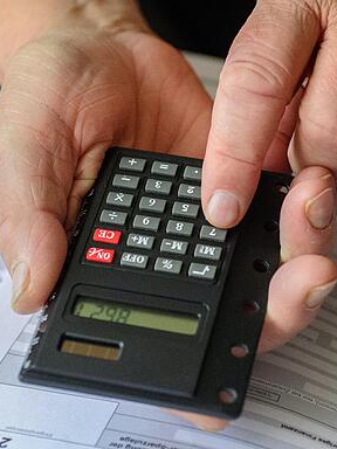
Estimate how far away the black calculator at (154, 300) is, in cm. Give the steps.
Edge pixels: (178, 155), (133, 401)
Physical span ≈ 12.6 cm
Span in pixels = sqrt((178 - 133)^2 + (401 - 155)^2) = 250 px
Focal length ≈ 940 px
Depth = focal length * physical span / span in pixels = 940 * 12.6 / 250 = 47.4 cm
